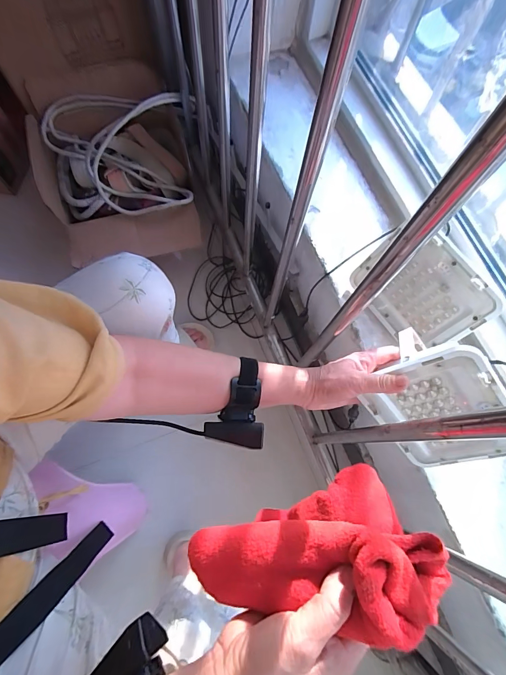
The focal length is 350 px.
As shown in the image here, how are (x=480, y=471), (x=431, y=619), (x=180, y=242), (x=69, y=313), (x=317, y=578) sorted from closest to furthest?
1. (x=431, y=619)
2. (x=317, y=578)
3. (x=69, y=313)
4. (x=480, y=471)
5. (x=180, y=242)

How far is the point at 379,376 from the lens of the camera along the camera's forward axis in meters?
0.401

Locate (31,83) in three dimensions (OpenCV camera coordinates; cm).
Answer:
(-51.2, -58.7, 81.3)

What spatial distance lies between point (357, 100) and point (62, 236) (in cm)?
88.4

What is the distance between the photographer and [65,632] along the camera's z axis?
1.188 feet

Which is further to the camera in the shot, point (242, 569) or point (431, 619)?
point (242, 569)

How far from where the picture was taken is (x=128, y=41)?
32.11 inches

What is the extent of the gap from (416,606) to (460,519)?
1.076 feet

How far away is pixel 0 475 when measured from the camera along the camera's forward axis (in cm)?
35.7

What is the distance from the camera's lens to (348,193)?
0.645 m

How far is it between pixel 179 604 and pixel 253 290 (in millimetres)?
563

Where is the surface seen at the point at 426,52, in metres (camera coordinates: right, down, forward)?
(0.325, -0.533, 0.658)

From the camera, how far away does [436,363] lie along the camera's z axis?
37.7 cm

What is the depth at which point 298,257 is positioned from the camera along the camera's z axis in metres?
0.654

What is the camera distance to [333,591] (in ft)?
0.784

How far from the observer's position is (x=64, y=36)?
2.419 feet

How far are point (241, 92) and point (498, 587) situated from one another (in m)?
0.848

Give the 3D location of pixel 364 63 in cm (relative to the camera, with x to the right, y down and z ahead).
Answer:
(20.7, -50.8, 65.4)

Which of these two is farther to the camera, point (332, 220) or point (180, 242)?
point (180, 242)

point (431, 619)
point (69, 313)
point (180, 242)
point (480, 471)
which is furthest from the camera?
point (180, 242)

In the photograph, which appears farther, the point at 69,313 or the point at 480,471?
the point at 480,471

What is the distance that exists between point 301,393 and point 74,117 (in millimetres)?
890

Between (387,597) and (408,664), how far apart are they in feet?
1.749
